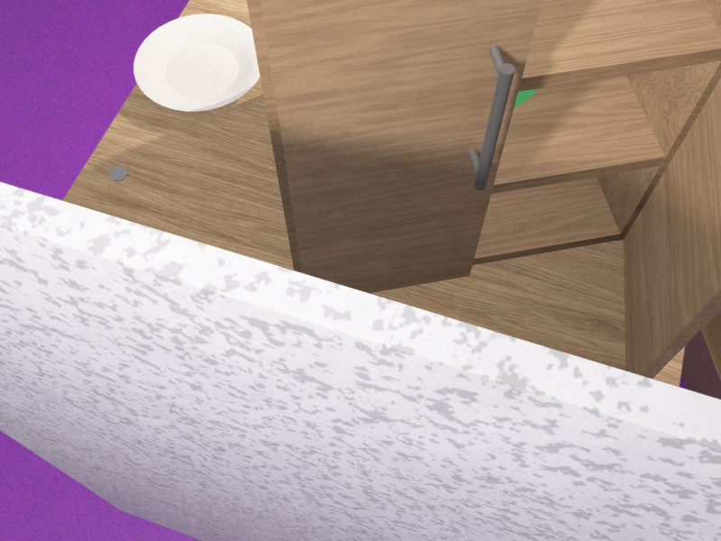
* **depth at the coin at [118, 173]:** 97.0 centimetres.
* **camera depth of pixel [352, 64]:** 54.7 centimetres.
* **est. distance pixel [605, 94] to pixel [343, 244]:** 33.2 centimetres.
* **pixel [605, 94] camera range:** 81.2 centimetres.
